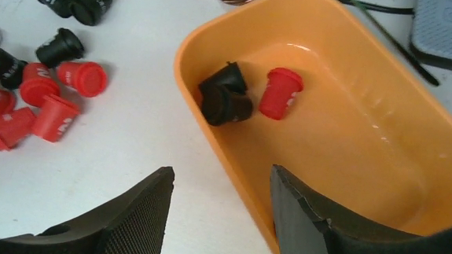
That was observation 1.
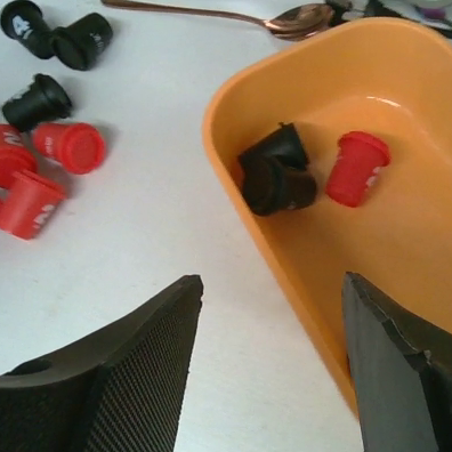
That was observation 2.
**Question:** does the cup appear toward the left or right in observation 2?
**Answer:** left

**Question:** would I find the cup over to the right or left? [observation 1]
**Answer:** left

